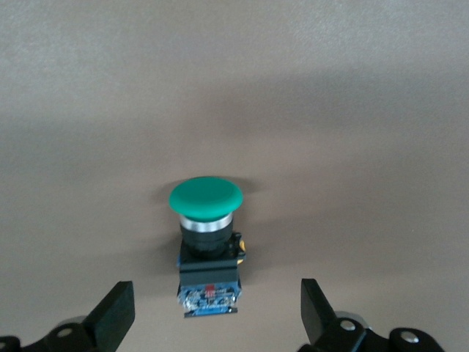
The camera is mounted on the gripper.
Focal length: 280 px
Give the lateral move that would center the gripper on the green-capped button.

Left: 0.6 centimeters

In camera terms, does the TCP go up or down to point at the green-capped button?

Up

